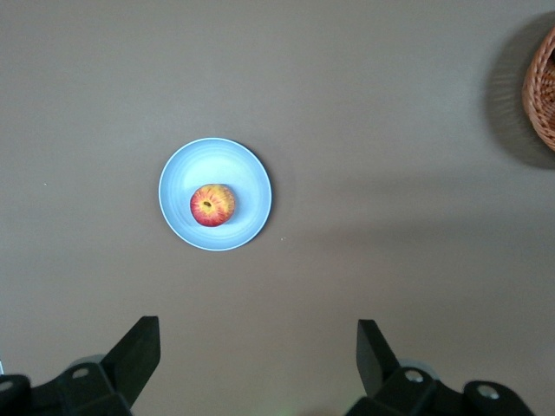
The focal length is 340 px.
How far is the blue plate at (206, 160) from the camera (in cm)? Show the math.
Physical size ≈ 19.8 cm
Edge pixels: (215, 138), (215, 250)
Size in the image = 250 - 138 = 112 px
Depth = focal length × physical size / size in the image = 340 × 19.8 / 112 = 60.1 cm
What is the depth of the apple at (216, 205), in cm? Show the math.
Physical size ≈ 7.4 cm
Edge pixels: (190, 205), (235, 205)
Size in the image = 235 - 190 = 45 px
Depth = focal length × physical size / size in the image = 340 × 7.4 / 45 = 55.9 cm
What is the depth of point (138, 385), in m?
0.129
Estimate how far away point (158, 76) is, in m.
0.579
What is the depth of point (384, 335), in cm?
64.1
